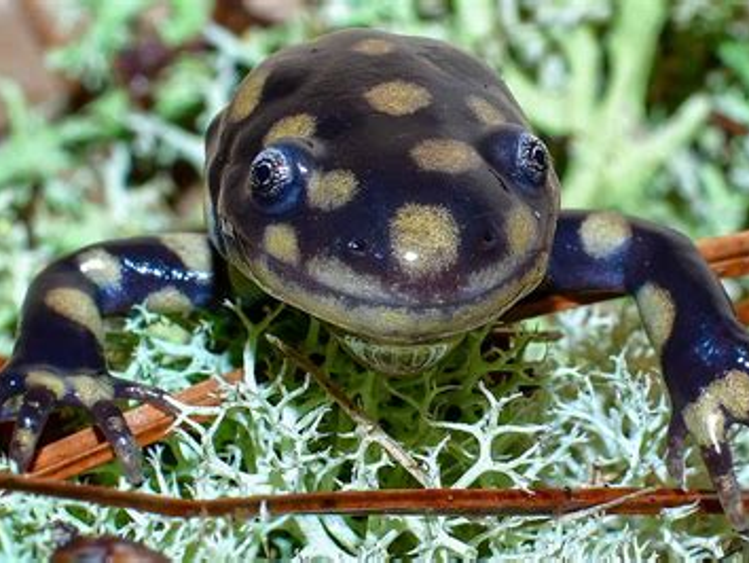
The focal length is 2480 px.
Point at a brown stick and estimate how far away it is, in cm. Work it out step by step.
Location: (140, 426)
Opposite edges: (32, 473), (242, 375)
Size in pixels = sqrt((242 - 32)**2 + (473 - 375)**2) = 232 px
Actual size ~ 1.7 cm
Distance = focal length * actual size / size in pixels = 2480 * 1.7 / 232 = 18.2 cm
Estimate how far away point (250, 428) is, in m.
0.181
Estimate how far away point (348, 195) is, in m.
0.170
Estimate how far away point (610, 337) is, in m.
0.205
